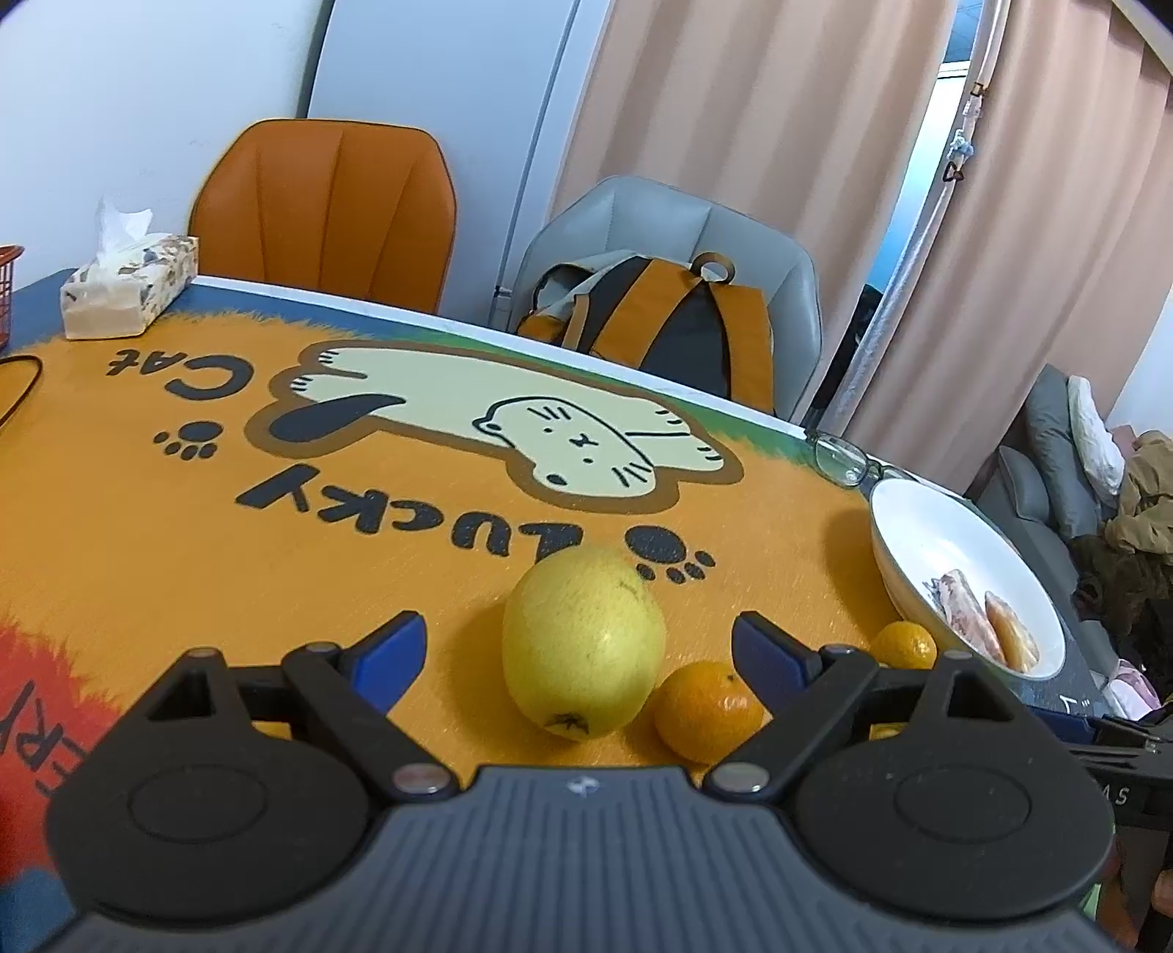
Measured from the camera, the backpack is 0.702 m away.
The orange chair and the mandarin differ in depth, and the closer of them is the mandarin.
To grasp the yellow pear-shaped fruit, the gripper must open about 0.061 m.
